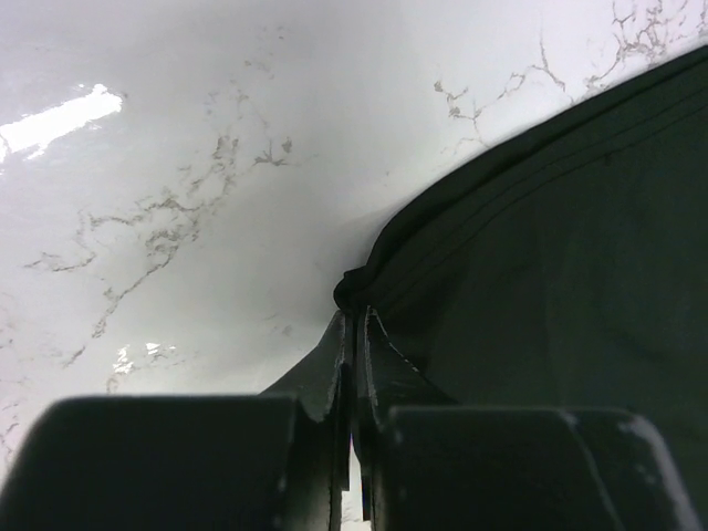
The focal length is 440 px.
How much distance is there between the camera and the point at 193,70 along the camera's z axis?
0.111m

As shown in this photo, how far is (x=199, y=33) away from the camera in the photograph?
4.28 inches

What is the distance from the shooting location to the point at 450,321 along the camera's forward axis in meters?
0.171

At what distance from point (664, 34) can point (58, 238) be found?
214 millimetres

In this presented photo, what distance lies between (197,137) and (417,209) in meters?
0.072

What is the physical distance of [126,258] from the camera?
0.396ft

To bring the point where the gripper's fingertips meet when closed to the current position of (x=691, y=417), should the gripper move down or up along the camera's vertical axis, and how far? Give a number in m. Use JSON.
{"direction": "down", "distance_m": 0.071}

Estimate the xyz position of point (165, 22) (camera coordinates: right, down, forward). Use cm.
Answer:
(-4.8, -6.0, 10.5)

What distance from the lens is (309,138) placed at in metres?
0.127

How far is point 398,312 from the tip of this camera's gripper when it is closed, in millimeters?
20

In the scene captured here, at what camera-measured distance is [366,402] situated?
0.248 feet

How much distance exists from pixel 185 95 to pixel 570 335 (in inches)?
7.26

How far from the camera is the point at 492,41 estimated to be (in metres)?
0.137

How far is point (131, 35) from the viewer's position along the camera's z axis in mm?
104

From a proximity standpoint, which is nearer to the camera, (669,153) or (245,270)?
(245,270)

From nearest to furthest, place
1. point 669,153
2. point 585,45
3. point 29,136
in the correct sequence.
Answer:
point 29,136 < point 585,45 < point 669,153

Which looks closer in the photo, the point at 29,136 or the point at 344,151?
the point at 29,136

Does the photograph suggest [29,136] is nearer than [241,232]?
Yes

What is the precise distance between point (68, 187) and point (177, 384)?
0.067 metres

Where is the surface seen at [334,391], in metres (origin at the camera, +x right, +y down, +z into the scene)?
(-0.005, 0.023, 0.081)

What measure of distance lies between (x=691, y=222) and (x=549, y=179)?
0.296ft

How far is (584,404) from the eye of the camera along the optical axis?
0.729ft

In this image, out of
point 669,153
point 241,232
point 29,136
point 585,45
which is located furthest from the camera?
point 669,153

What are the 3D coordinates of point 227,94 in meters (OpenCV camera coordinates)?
(-0.036, -0.046, 0.116)

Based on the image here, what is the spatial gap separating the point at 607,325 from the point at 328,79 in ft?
0.568

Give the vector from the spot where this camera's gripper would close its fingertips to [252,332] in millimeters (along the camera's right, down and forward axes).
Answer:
(-34, 3, -7)

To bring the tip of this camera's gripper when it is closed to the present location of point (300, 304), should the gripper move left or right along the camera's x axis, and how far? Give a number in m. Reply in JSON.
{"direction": "left", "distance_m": 0.018}
